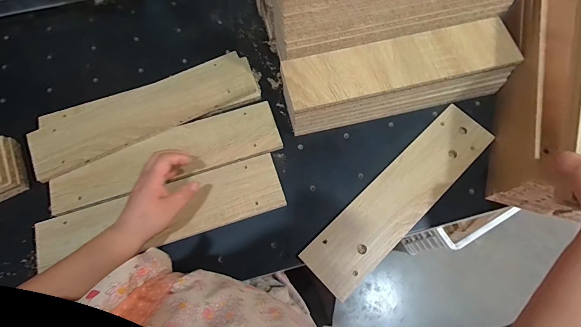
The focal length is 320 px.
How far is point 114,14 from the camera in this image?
25.81 inches

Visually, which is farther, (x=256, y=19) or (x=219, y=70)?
(x=256, y=19)

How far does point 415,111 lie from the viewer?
57.0cm

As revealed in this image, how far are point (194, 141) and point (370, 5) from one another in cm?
34.6

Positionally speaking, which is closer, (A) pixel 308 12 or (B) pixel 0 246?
(A) pixel 308 12

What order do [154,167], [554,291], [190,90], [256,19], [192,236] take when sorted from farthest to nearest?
[256,19] > [190,90] > [192,236] > [154,167] > [554,291]

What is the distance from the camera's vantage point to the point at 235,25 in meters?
0.647

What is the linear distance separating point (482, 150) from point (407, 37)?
8.78 inches

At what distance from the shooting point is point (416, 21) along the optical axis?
0.503m

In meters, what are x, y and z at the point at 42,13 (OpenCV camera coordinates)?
(-0.510, -0.309, 0.662)

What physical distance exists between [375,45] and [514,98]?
0.774 ft

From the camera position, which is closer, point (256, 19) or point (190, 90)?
point (190, 90)

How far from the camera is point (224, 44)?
0.637 meters

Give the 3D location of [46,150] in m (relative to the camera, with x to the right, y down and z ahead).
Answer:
(-0.406, -0.021, 0.534)

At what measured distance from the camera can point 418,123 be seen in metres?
0.559

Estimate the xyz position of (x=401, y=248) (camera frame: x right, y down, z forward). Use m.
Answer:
(0.472, 0.362, 1.369)

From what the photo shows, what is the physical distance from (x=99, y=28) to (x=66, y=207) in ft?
1.233

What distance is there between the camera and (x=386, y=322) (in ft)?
4.277

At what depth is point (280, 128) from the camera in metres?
0.558

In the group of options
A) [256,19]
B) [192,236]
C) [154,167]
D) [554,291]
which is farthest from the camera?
[256,19]

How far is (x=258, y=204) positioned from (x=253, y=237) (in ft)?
0.172

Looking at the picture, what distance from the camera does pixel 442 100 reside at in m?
0.565

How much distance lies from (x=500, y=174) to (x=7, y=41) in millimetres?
949
